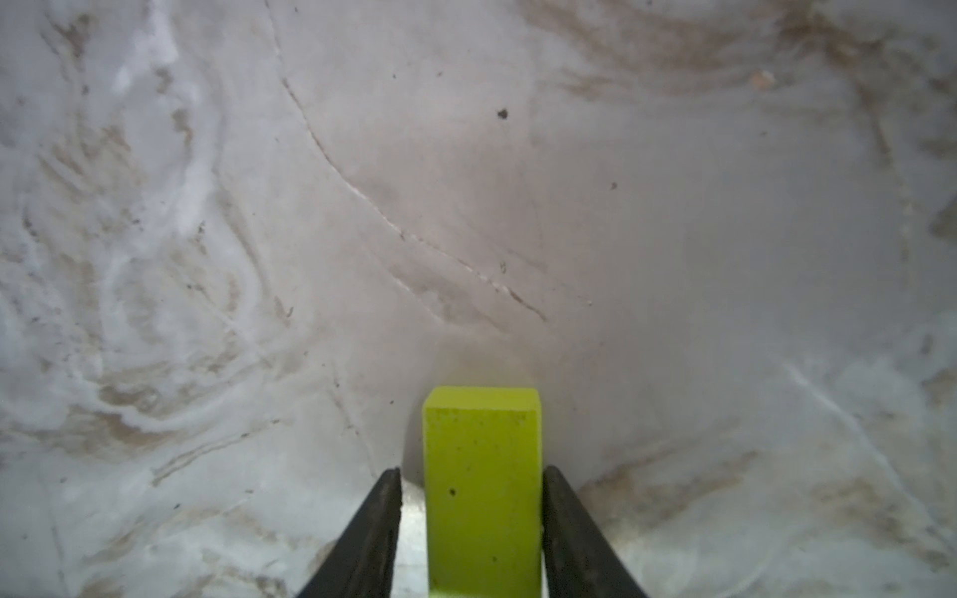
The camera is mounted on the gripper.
Fingertips to the lime green block @ [480, 424]: how far (mm)?

26mm

